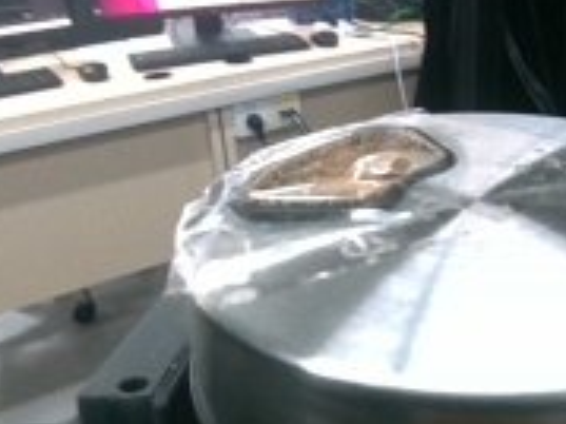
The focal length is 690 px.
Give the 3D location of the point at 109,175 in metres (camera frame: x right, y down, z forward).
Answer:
(-0.375, -0.077, 1.613)

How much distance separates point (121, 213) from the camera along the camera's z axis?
165.4 centimetres

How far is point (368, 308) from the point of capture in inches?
2.48

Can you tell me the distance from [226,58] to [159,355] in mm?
1788

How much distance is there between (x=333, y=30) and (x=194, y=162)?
2.059 ft

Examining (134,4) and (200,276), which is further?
(134,4)

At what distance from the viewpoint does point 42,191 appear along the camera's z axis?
1.563m

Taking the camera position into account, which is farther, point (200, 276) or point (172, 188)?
point (172, 188)

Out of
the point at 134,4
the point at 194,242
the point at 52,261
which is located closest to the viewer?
the point at 194,242

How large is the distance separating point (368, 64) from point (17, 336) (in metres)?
1.275

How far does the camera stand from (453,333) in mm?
58

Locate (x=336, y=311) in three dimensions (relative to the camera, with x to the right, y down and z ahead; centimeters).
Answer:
(0.5, 0.9, 6.3)

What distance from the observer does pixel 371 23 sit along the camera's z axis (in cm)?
208.3

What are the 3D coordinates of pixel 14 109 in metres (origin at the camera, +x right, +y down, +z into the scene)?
(-0.555, -0.213, 1.573)

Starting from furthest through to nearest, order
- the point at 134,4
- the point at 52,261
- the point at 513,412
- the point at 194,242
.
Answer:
1. the point at 134,4
2. the point at 52,261
3. the point at 194,242
4. the point at 513,412

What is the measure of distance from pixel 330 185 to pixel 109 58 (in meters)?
1.935

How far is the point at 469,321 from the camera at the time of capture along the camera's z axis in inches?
2.32

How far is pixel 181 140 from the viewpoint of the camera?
65.57 inches

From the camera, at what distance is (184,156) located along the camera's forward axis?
5.503 feet

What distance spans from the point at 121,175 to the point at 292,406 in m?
1.610

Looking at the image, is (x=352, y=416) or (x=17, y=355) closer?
(x=352, y=416)

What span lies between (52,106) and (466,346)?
1614 millimetres

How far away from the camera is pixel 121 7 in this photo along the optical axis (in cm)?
190.7
